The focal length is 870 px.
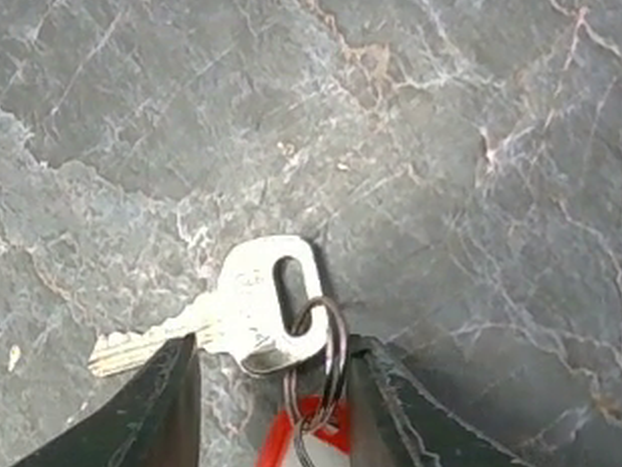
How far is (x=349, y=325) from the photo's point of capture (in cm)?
15.5

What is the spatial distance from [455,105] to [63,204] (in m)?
0.083

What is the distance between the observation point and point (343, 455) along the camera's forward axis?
0.496 feet

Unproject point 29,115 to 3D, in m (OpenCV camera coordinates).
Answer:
(-0.060, -0.025, 0.185)

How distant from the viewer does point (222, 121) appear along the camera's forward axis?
0.168 m

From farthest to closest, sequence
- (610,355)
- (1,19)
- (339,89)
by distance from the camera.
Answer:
(1,19)
(339,89)
(610,355)

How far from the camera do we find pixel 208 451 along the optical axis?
16.3 cm

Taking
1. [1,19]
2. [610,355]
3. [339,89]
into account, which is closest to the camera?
[610,355]

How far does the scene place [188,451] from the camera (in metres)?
0.128

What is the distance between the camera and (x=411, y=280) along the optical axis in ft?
0.496

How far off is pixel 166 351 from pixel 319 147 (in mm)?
47

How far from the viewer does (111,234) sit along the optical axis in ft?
0.575

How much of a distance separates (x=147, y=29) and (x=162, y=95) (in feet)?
0.047

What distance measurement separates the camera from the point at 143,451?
0.093m

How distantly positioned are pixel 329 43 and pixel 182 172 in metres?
0.038

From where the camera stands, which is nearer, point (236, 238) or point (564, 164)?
point (564, 164)

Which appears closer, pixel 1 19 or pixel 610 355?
pixel 610 355

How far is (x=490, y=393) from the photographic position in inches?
5.70

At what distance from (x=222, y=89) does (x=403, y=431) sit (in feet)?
0.291

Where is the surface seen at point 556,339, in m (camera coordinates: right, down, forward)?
(0.040, 0.017, 0.142)

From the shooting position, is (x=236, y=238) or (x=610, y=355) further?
(x=236, y=238)

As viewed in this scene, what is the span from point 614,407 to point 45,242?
0.378 ft

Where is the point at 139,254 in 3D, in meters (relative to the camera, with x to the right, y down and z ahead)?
(-0.034, 0.004, 0.172)
